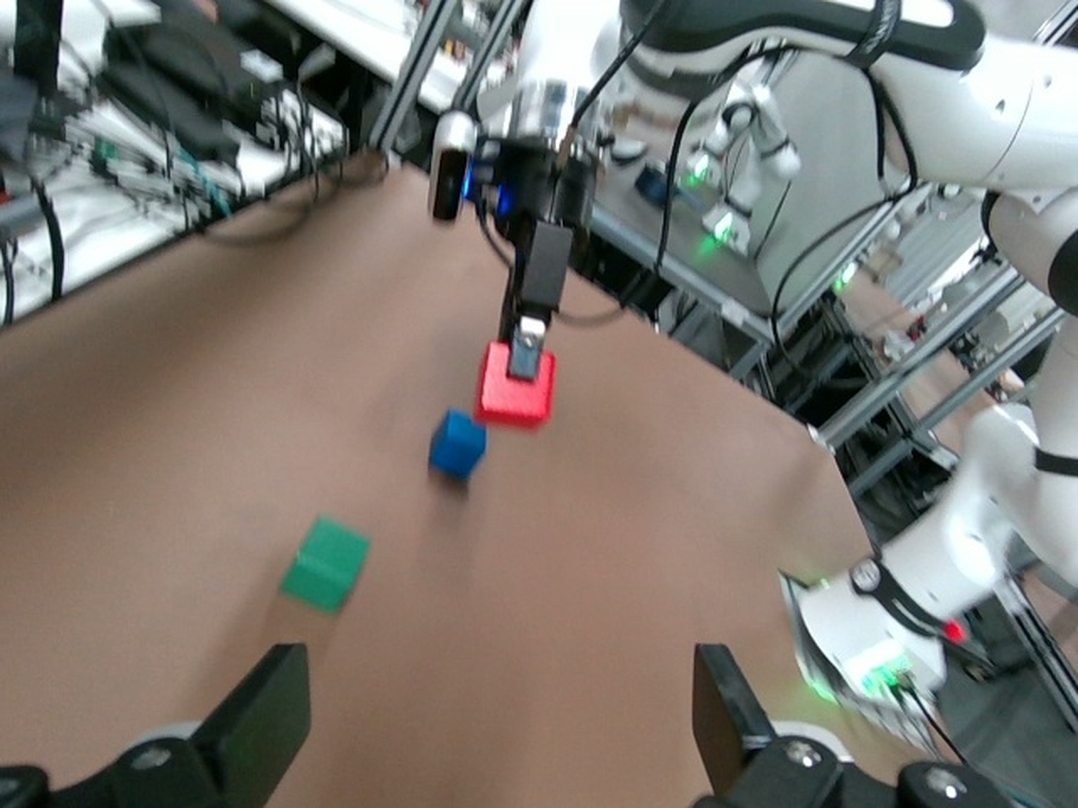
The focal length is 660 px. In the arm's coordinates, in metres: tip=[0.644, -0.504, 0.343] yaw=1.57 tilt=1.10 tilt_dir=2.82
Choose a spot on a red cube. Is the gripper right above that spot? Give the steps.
Red cube: pixel (514, 384)
Going straight down, the gripper lands: below the picture
Error right in the picture ≈ 0.061 m
Error up in the picture ≈ 0.312 m
Picture right, in the arm's axes = (cos(yaw), sin(yaw)) = (cos(1.57), sin(1.57)) = (0.001, 1.000)
Picture up, in the arm's axes = (-sin(yaw), cos(yaw)) = (-1.000, 0.001)
Move = error right * picture right + error up * picture up = 0.061 * (0.001, 1.000) + 0.312 * (-1.000, 0.001) = (-0.312, 0.061) m
New position = tip + move = (0.644, -0.504) + (-0.312, 0.061) = (0.332, -0.443) m
Distance to move = sqrt((-0.312)^2 + 0.061^2) = 0.318 m
Lined up (within 0.02 m)? 0.318 >= 0.02, so no
